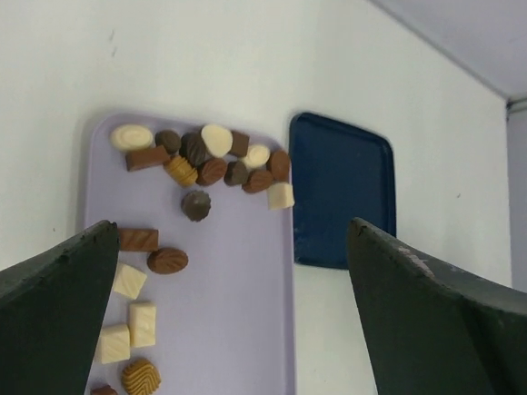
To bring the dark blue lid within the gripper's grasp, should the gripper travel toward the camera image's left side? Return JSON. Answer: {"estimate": "no"}
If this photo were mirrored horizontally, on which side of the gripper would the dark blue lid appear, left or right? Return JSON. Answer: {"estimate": "left"}
